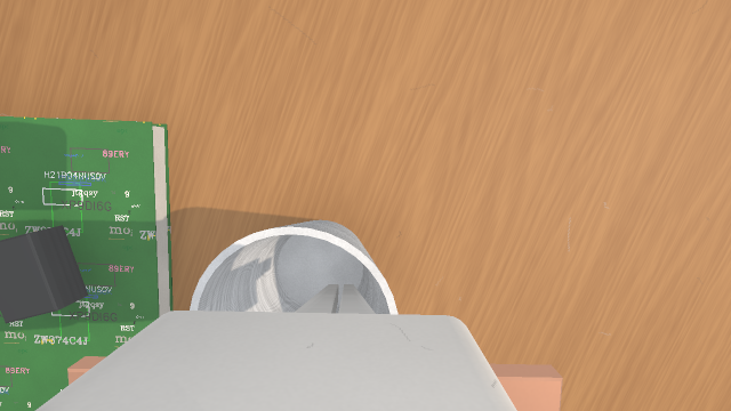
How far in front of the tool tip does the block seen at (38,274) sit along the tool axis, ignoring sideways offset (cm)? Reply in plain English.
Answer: The forward offset of the block seen at (38,274) from the gripper's fingertips along the gripper's pointing direction is 3.4 centimeters.
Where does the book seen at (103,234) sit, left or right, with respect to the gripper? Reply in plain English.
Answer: Aligning the TCP with the book seen at (103,234) requires a shift to the left.
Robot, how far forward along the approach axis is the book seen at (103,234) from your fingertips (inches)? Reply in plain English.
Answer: Moving straight along its axis, the tool tip reaches the level of the book seen at (103,234) after 2.3 inches.
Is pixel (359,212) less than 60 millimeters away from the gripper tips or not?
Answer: no
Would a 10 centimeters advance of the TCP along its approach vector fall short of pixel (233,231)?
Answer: no
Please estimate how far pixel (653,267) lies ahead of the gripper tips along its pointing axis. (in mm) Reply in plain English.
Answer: The fingertips would draw level with pixel (653,267) after a forward move of 74 millimeters.
